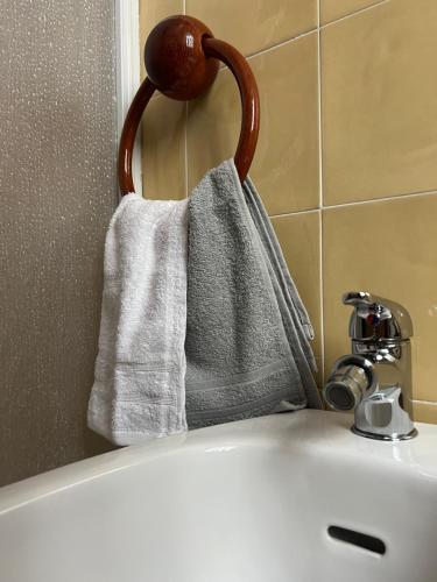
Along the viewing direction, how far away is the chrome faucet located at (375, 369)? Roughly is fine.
23 in
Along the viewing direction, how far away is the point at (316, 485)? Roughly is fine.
23 in
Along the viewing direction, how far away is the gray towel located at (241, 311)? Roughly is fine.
26 in
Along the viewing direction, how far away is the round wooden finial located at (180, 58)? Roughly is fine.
29 in
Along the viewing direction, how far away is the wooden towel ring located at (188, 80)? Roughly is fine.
30 in
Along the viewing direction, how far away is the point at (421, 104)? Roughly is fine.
25 in
